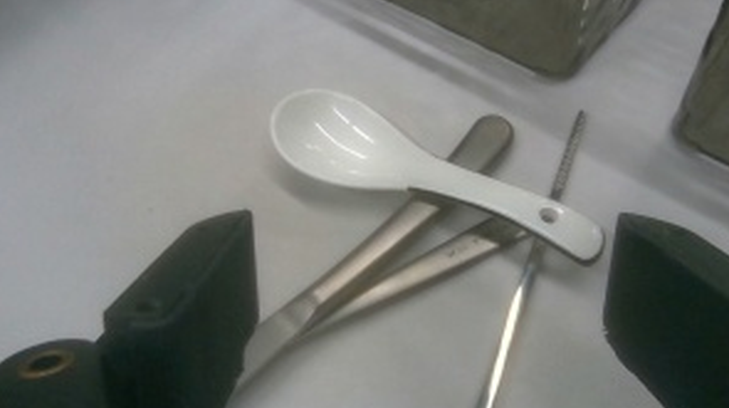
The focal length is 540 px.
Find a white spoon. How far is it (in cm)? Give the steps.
Pixel: (342, 144)
Edge pixels: (272, 117), (595, 225)
Apparent span = √((595 − 272)² + (225 − 117)²) = 341 px
True span ≈ 13.0 cm
Depth = focal length × true span / apparent span = 540 × 13.0 / 341 = 20.6 cm
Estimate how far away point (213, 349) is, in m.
0.08
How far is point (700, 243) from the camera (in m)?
0.08
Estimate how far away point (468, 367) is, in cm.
17.7
